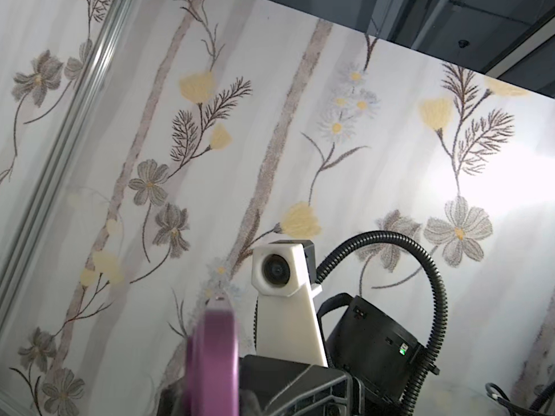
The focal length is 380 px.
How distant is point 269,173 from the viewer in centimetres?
78.2

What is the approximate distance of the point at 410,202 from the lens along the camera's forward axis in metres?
0.770

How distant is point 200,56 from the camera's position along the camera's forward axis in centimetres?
79.3

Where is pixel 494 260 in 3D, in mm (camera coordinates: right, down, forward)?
(376, 85, 761)

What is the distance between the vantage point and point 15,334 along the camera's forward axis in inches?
32.07

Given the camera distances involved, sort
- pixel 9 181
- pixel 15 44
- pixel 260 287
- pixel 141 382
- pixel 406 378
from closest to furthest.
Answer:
pixel 260 287
pixel 406 378
pixel 15 44
pixel 9 181
pixel 141 382

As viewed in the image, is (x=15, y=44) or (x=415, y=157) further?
(x=415, y=157)

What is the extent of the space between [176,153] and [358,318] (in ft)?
1.901

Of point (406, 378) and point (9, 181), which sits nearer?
point (406, 378)

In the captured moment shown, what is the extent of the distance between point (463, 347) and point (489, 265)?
146 mm

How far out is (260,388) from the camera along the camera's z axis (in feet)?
0.754

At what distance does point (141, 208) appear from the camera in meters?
0.799

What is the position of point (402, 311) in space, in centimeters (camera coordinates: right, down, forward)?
(22.1, 17.8, 76.8)

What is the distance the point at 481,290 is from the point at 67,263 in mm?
835

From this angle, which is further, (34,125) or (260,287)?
(34,125)

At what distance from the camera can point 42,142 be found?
2.488 ft

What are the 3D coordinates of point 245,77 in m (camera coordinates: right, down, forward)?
(-0.072, -0.257, 0.786)

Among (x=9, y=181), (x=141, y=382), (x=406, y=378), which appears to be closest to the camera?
(x=406, y=378)

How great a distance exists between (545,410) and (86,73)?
104.4 cm

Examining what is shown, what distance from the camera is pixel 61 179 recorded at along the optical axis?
0.813 metres

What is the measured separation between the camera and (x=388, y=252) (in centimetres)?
76.9

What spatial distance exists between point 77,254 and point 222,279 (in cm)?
33.8

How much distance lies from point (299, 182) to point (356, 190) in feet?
0.353
